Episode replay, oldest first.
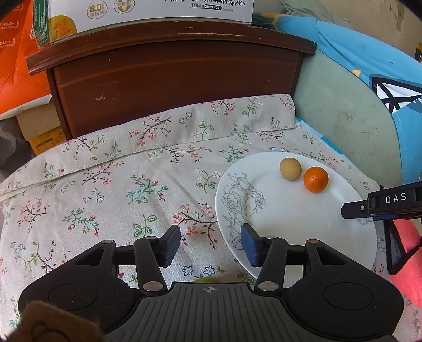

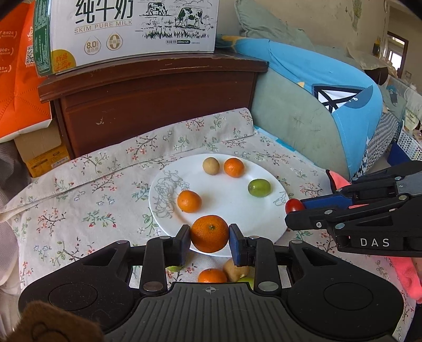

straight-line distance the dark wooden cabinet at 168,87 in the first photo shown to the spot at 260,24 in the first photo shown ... 362 millimeters.
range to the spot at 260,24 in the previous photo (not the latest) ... 386 millimeters.
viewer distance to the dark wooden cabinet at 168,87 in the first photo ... 261 millimeters.
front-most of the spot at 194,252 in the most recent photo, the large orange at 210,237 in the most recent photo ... The large orange at 210,237 in the most recent photo.
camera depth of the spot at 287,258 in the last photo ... 92 millimeters.
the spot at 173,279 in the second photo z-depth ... 192 millimeters.
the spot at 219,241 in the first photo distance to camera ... 175 millimeters.
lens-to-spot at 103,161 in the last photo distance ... 293 millimeters.
